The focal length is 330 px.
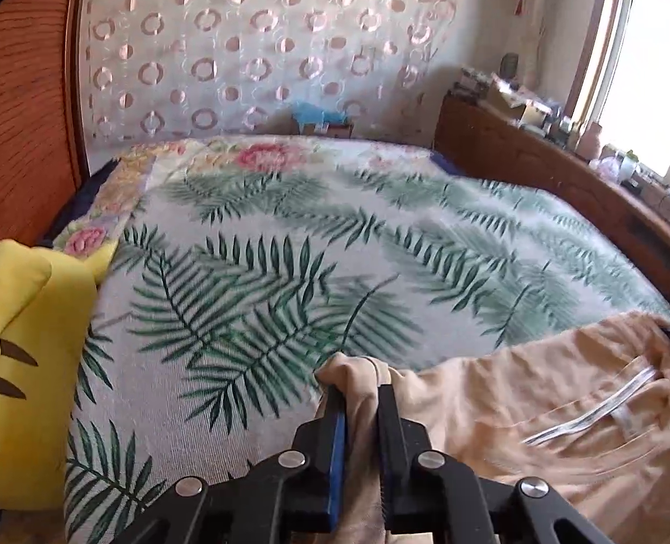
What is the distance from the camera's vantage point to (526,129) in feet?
4.830

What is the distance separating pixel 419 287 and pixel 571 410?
0.142 metres

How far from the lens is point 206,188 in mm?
349

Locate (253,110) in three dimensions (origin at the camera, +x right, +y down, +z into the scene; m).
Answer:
(-0.490, -0.970, 1.802)

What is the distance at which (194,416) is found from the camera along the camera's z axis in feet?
0.503

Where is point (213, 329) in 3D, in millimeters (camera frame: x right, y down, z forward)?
(-77, 34, 201)

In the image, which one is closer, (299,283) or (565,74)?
(299,283)

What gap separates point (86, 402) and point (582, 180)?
1.672 metres

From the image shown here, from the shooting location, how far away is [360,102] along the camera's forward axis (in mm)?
1924

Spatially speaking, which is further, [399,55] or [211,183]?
[399,55]

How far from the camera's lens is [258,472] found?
0.219ft

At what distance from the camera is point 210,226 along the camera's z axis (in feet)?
0.950

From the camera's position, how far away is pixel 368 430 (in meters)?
0.098

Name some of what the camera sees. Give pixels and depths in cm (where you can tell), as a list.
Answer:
- palm-leaf cover (315, 253): 27.2 cm
- cluttered wooden shelf (560, 166): 127.2 cm
- yellow plush toy (17, 373)
- white striped tape (595, 413): 15.2 cm
- peach-coloured garment (560, 415): 15.4 cm

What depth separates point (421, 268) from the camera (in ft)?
0.881

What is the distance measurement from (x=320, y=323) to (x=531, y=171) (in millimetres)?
1675

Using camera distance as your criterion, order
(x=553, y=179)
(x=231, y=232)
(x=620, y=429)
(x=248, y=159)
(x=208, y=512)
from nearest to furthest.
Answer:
(x=208, y=512), (x=620, y=429), (x=231, y=232), (x=248, y=159), (x=553, y=179)

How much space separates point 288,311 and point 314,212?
131 millimetres
